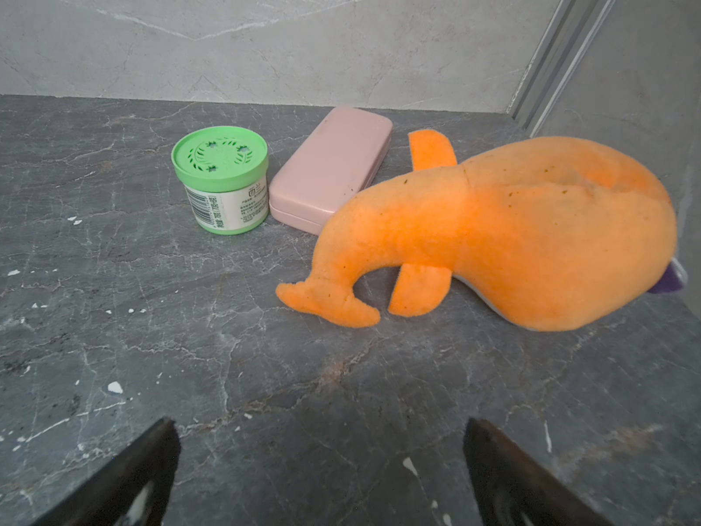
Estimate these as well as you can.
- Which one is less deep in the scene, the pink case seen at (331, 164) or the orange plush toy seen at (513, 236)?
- The orange plush toy
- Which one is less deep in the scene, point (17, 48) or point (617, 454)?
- Point (617, 454)
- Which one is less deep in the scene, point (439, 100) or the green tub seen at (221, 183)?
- The green tub seen at (221, 183)
